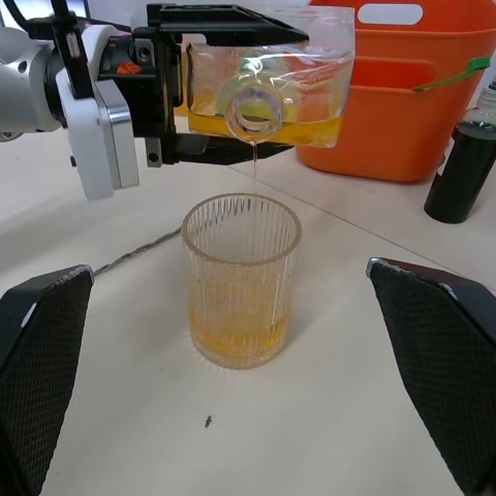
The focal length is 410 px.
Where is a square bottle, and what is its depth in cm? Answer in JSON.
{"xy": [270, 76], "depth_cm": 21.1}
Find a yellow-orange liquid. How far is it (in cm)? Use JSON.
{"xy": [309, 133], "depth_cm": 22.5}
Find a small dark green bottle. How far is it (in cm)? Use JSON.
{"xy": [466, 165], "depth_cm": 33.2}
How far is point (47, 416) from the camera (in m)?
0.073
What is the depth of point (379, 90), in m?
0.358
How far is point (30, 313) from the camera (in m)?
0.068
